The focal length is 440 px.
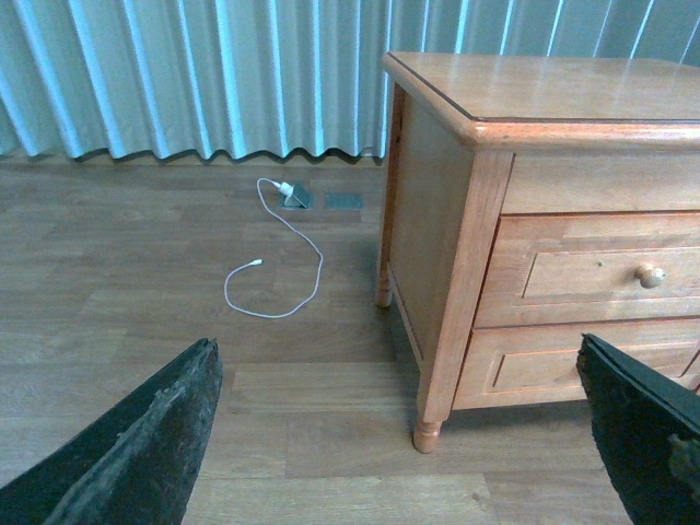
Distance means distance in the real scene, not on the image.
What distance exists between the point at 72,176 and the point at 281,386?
4.285 ft

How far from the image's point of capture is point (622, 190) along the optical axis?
1.410 ft

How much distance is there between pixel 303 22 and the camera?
4.705 ft

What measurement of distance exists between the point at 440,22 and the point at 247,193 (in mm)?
878

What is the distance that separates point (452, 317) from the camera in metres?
0.498

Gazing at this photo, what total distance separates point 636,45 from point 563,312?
5.163 feet

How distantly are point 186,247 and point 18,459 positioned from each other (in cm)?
62.5

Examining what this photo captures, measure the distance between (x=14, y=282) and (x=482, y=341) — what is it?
1.078 meters

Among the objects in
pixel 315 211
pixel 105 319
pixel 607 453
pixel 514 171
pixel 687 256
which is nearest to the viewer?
pixel 607 453

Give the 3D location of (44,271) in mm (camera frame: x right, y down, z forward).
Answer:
(-753, 8, 1065)

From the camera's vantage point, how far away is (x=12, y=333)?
0.886 meters

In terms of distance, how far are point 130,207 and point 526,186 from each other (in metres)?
1.291

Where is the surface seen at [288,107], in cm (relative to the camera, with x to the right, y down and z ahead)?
(-22.8, -59.5, 161.0)

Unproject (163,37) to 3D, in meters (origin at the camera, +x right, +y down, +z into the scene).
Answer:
(-0.611, -0.757, 1.418)

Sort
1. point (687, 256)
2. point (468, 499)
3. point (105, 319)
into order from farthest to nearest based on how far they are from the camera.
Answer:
point (105, 319) > point (468, 499) > point (687, 256)

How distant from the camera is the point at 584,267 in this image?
482 mm

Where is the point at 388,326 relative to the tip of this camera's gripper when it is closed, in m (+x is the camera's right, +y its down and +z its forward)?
(0.074, 0.101, 0.824)

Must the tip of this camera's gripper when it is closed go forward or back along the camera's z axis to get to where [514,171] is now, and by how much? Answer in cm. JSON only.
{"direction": "forward", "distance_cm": 29.9}

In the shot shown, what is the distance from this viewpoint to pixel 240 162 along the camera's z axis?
171.2 centimetres

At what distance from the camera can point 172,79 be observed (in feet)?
4.911

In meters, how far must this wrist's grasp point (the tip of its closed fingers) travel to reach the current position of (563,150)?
0.358

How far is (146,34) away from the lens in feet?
4.617

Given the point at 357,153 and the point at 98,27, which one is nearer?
the point at 98,27

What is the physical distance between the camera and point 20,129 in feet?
5.201

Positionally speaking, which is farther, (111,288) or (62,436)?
(111,288)

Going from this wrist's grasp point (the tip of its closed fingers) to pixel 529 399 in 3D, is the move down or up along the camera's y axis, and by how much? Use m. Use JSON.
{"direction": "down", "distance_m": 0.164}

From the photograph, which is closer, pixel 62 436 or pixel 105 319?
pixel 62 436
